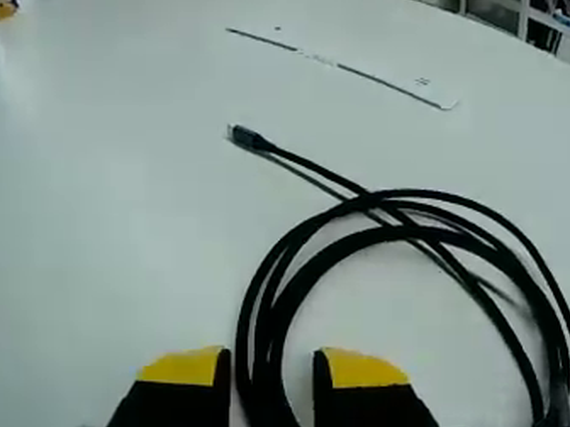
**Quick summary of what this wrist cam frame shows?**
A coiled black cable with a connector at its end lies on a white surface near a thin strip-like item, with two black and yellow gripper fingers at the bottom edge.

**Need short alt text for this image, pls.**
Black cable looped on a white tabletop, seen from above a two-finger gripper.

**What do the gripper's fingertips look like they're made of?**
They look like plastic or rubber, in black and yellow.

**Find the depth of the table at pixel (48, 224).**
Roughly 16.8 cm.

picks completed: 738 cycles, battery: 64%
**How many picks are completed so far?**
738 cycles

